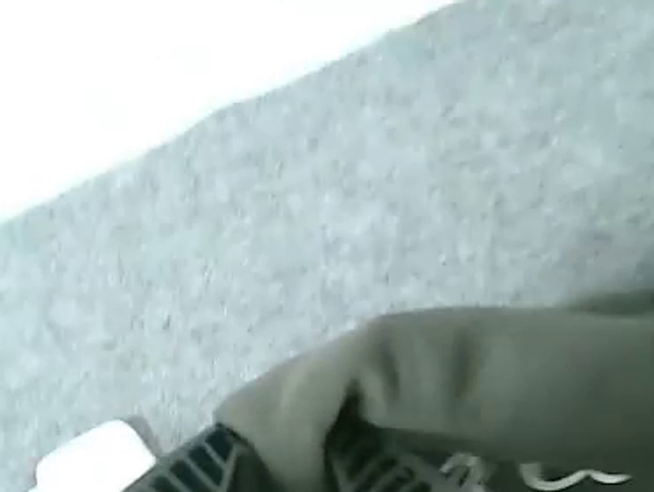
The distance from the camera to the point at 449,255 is 333 mm.
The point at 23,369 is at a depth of 367 mm.
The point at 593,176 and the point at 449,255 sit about 66 mm from each other.
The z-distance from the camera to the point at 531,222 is 329 mm.
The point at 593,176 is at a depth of 329 mm.
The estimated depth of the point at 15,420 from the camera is 359 mm.
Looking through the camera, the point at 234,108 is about 380 mm away.
